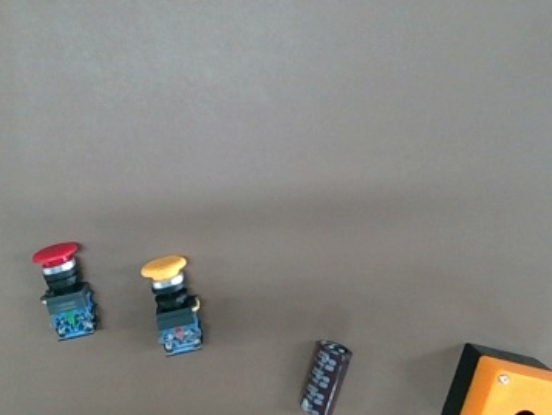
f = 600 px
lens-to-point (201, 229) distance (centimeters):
51.4
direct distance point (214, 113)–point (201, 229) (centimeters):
9.9
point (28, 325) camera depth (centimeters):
50.9
